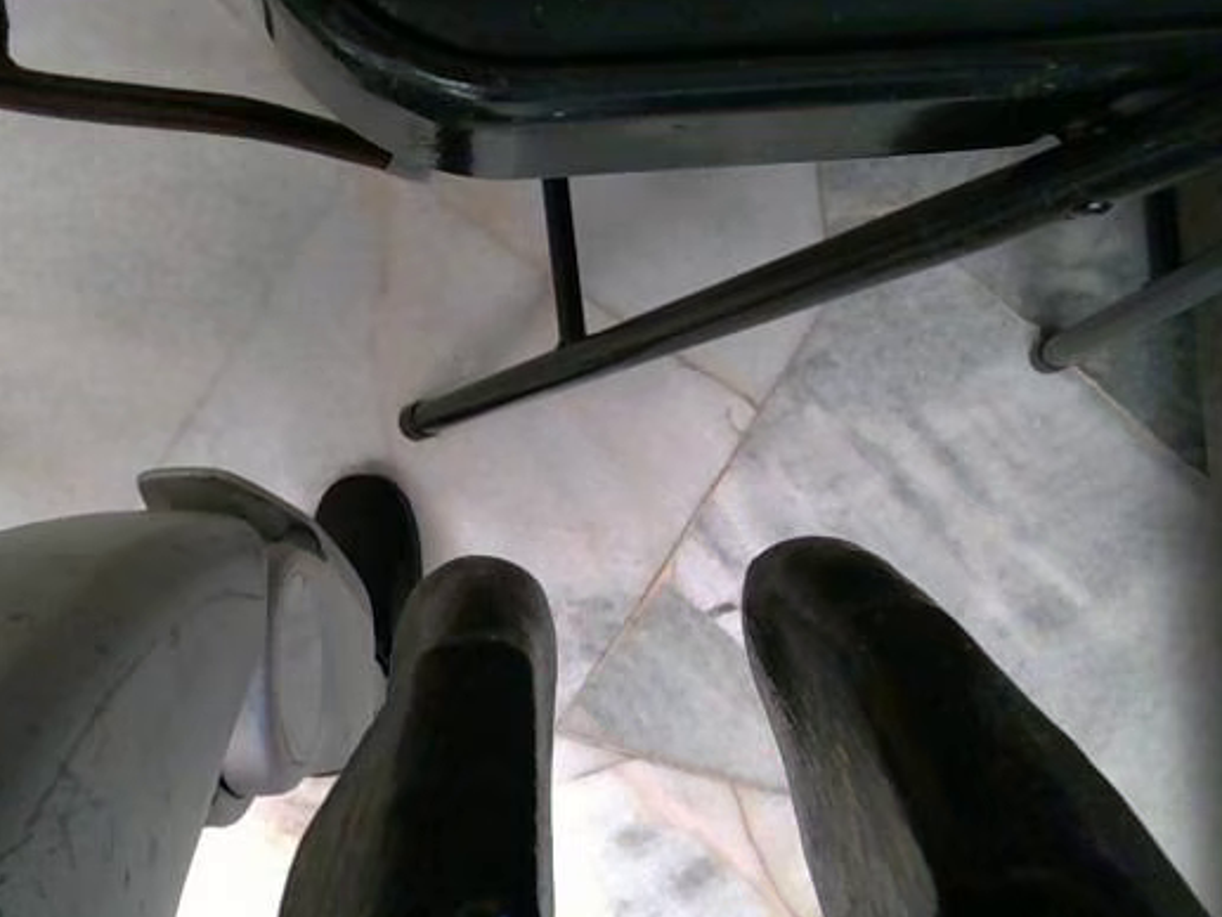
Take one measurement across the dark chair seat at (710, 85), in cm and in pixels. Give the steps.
True size ≈ 20.3 cm
Edges: (308, 85), (1173, 85)
Size in the image = 1173 − 308 = 865 px
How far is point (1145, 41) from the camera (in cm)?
21.9
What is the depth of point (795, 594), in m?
0.090
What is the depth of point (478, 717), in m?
0.068
